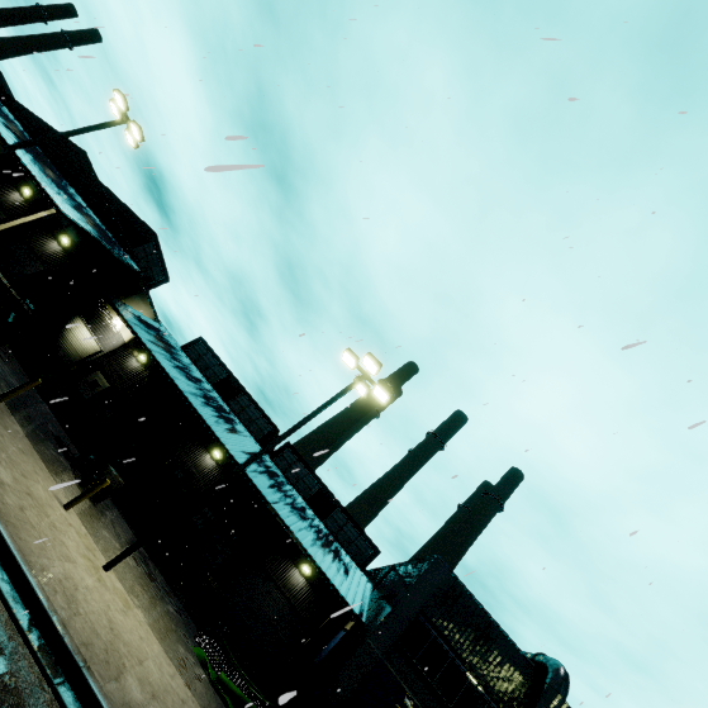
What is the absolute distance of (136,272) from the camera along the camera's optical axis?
86.0 feet

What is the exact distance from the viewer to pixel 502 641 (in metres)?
18.5

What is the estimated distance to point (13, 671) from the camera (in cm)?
524

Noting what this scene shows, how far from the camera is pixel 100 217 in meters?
28.1

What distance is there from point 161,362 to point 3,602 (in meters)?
19.0

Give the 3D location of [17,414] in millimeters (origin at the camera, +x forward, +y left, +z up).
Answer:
(14096, 11627, -2144)

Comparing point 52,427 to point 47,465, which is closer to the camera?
point 47,465

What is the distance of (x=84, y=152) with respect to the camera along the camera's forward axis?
3083 centimetres

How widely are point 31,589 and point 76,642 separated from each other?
1165 millimetres

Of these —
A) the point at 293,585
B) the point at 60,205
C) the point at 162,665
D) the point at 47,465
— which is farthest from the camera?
the point at 293,585

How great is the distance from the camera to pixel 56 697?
563 centimetres

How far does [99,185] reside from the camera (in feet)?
96.9

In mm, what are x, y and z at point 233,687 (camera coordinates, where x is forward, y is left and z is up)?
(13379, 4117, -11410)

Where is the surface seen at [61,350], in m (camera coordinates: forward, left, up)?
(26.77, 19.07, 0.16)

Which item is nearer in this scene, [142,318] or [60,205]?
[60,205]

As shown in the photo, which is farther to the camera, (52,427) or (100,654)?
(52,427)

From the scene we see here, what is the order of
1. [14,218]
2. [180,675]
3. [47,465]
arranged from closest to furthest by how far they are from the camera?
[180,675], [47,465], [14,218]

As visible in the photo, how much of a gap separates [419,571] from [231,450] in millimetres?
11775

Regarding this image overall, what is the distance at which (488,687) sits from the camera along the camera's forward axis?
17.4 metres

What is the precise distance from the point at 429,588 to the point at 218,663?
31.7 feet

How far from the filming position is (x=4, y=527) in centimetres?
704

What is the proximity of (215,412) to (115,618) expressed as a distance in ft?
56.3

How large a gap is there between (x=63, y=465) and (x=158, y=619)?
6.90 meters
